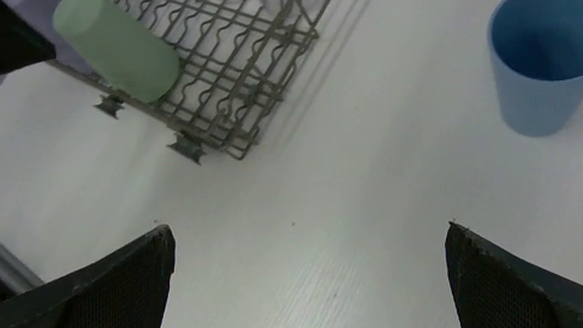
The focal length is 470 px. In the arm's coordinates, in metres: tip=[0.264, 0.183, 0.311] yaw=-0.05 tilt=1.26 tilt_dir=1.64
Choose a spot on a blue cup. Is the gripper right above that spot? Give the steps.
Blue cup: at (558, 30)
Going straight down, the gripper lands at: (426, 314)
Error right in the image ≈ 0.135 m
Error up in the image ≈ 0.209 m
Image right, in the arm's axes = (cos(yaw), sin(yaw)) = (cos(-0.05), sin(-0.05)) = (0.999, -0.050)
Image up, in the arm's axes = (-sin(yaw), cos(yaw)) = (0.050, 0.999)
Move = error right · image right + error up · image up = 0.135 · (0.999, -0.050) + 0.209 · (0.050, 0.999) = (0.145, 0.202) m
Target = tip + move = (0.264, 0.183) + (0.145, 0.202) = (0.409, 0.385) m
Distance to move = √(0.145² + 0.202²) = 0.249 m
Lined up (within 0.02 m)? 0.249 ≥ 0.02, so no
